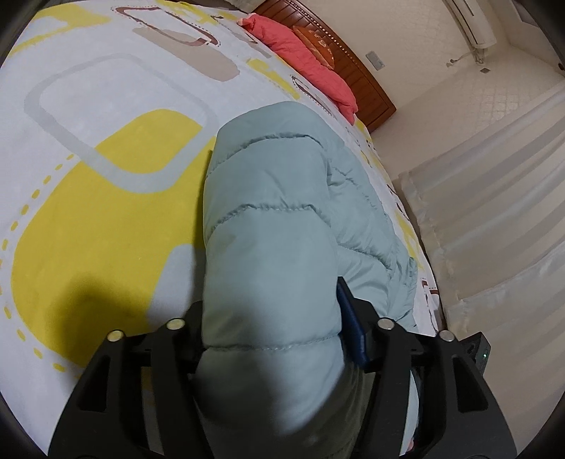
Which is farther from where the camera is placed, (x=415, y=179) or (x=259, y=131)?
(x=415, y=179)

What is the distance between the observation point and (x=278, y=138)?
119mm

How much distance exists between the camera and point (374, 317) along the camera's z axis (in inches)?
3.14

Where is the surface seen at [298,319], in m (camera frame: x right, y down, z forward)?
(0.005, 0.031, 0.071)

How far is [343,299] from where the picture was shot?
8.8 cm

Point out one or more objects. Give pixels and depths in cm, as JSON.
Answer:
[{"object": "white cover", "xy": [106, 141], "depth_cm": 10.2}, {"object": "pale green quilted puffer jacket", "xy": [272, 226], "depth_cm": 8.9}, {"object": "coral pillow", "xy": [304, 57], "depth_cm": 90.3}]

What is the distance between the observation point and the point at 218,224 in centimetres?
9.9

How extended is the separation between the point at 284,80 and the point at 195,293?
0.66m

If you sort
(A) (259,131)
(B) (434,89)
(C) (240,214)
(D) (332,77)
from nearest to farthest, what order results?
(C) (240,214) < (A) (259,131) < (D) (332,77) < (B) (434,89)

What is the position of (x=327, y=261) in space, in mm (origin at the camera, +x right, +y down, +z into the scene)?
(19, 14, 92)

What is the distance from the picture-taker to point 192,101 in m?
0.19

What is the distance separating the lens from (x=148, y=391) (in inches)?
2.67

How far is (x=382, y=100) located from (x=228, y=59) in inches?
63.19

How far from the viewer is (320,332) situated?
0.07 meters

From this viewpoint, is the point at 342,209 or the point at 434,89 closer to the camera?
the point at 342,209

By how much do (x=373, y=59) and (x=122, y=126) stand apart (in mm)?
1855

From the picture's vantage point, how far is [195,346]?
0.227ft

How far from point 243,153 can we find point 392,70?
1908 millimetres
